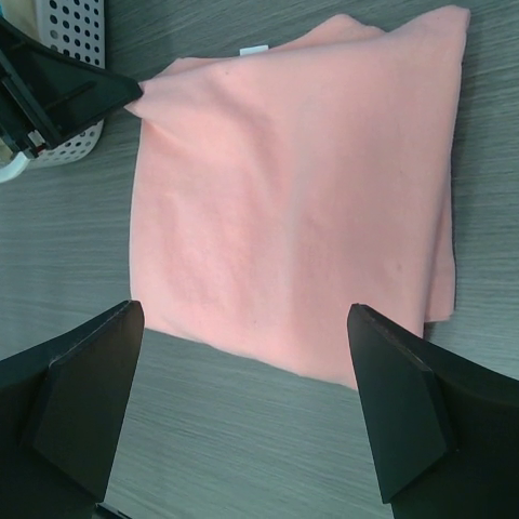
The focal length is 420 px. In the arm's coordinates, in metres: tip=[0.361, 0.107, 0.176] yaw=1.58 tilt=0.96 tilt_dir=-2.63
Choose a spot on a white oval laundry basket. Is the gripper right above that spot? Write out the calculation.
White oval laundry basket: pixel (69, 24)
Going straight down, the gripper lands at: (370, 276)
Gap right in the picture ≈ -0.249 m
Gap up in the picture ≈ 0.200 m
Picture right, in the arm's axes = (cos(yaw), sin(yaw)) = (cos(1.58), sin(1.58)) = (-0.009, 1.000)
Picture up, in the arm's axes = (-sin(yaw), cos(yaw)) = (-1.000, -0.009)
Move = gap right * picture right + gap up * picture up = -0.249 * (-0.009, 1.000) + 0.200 * (-1.000, -0.009) = (-0.198, -0.251) m
Goal = tip + move = (0.361, 0.107) + (-0.198, -0.251) = (0.163, -0.144) m
Distance to move = sqrt((-0.198)^2 + (-0.251)^2) = 0.320 m
Lined up (within 0.02 m)? 0.320 >= 0.02, so no
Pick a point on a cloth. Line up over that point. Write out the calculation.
Cloth: pixel (293, 181)
Going straight down, the gripper lands at: (370, 276)
Gap right in the picture ≈ -0.050 m
Gap up in the picture ≈ 0.059 m
Picture right, in the arm's axes = (cos(yaw), sin(yaw)) = (cos(1.58), sin(1.58)) = (-0.009, 1.000)
Picture up, in the arm's axes = (-sin(yaw), cos(yaw)) = (-1.000, -0.009)
Move = gap right * picture right + gap up * picture up = -0.050 * (-0.009, 1.000) + 0.059 * (-1.000, -0.009) = (-0.059, -0.051) m
Goal = tip + move = (0.361, 0.107) + (-0.059, -0.051) = (0.302, 0.056) m
Distance to move = sqrt((-0.059)^2 + (-0.051)^2) = 0.078 m
Lined up to begin with (within 0.02 m)? 0.078 >= 0.02, so no
